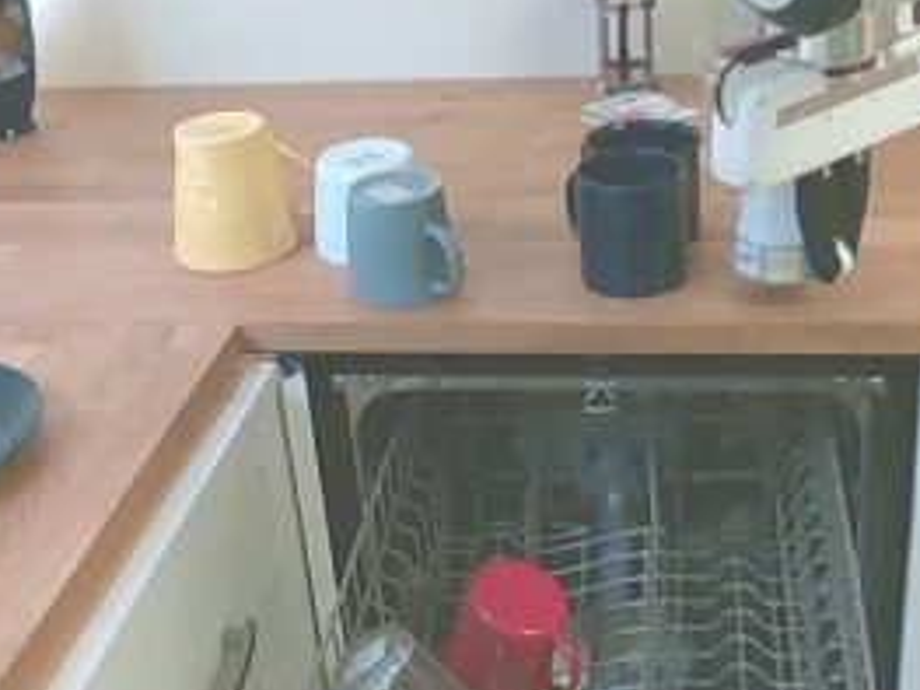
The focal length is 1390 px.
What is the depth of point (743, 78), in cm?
90.9
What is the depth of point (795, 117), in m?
0.930
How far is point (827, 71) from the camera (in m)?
0.930
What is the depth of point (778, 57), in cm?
92.3
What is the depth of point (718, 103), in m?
0.907
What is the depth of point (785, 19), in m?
0.792
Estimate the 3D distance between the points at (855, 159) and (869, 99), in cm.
4.5
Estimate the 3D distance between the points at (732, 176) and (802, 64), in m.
0.088
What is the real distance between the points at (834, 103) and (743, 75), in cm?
8.0
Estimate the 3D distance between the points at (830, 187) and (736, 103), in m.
0.117
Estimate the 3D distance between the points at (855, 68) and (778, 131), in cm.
6.9
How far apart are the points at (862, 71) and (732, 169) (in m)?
0.110
